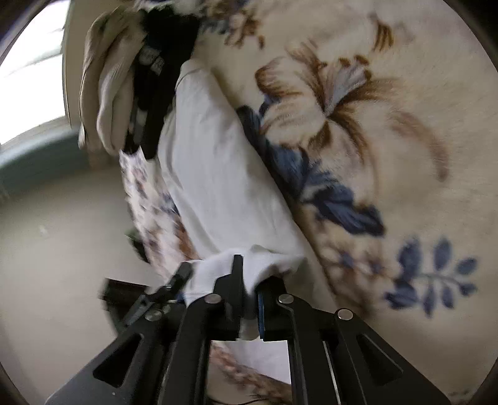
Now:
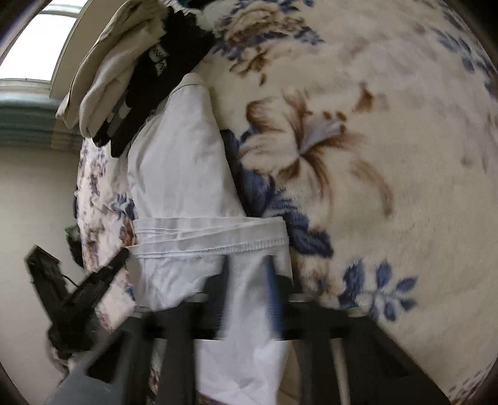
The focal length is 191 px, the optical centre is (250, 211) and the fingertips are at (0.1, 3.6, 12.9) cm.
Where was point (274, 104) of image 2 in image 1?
[282, 65]
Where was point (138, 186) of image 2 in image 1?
[174, 184]
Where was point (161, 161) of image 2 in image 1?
[186, 157]
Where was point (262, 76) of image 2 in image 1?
[259, 39]
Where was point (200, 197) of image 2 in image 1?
[228, 188]
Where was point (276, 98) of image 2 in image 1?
[283, 58]
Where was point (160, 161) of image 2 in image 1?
[186, 158]
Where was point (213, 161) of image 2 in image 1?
[233, 147]
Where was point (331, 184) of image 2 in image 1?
[370, 147]
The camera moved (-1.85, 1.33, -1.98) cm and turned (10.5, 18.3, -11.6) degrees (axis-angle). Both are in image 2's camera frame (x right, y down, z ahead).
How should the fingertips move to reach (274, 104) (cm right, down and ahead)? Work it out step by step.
Same point in image 1: (282, 65)
Lens distortion: too large to triangulate
Estimated depth ≈ 16.0 cm
Right of the camera ≈ 2.3 cm
Down from the camera ≈ -10.2 cm
Offset = (right, down, depth) - fingertips = (2.3, -10.2, 16.0) - (0.1, 3.6, 12.9) = (2.2, -13.8, 3.1) cm
Between the fingers? no
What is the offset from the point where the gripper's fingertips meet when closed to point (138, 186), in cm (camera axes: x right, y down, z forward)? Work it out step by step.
Same point in image 1: (174, 184)
Lens distortion: too large to triangulate
Estimated depth ≈ 24.2 cm
Right of the camera ≈ -16.4 cm
Down from the camera ≈ -3.7 cm
Offset = (right, down, depth) - fingertips = (-16.4, -3.7, 24.2) - (0.1, 3.6, 12.9) = (-16.5, -7.3, 11.3) cm
Between the fingers? no
